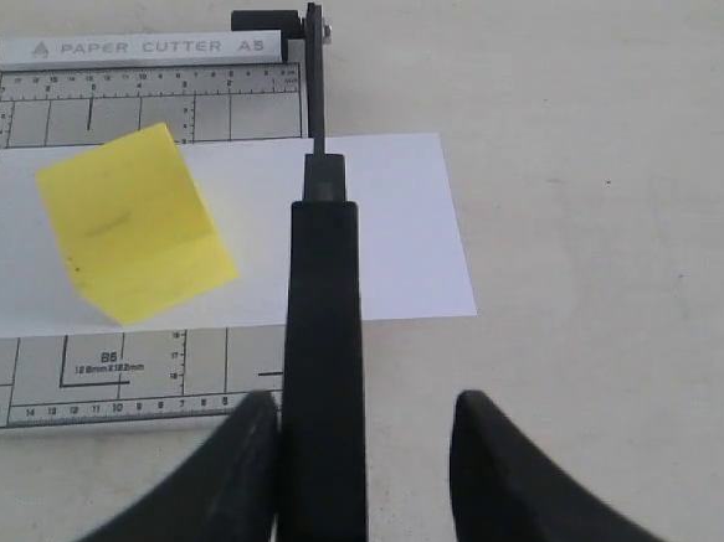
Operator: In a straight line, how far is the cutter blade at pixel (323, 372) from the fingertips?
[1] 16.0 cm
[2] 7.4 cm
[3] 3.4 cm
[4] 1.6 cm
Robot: [4]
